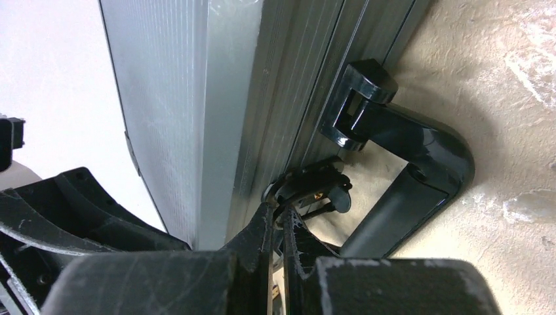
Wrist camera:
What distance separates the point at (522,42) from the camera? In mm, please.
Estimated at 102 mm.

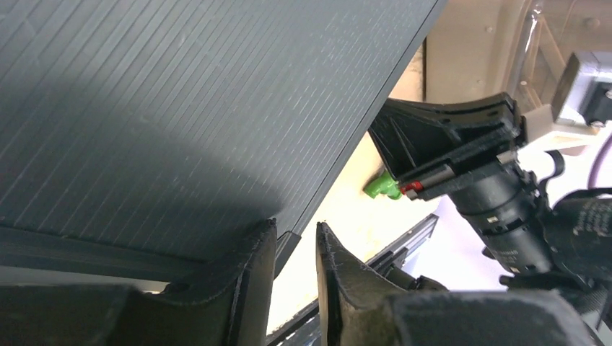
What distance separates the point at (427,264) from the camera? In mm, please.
Estimated at 957 mm.

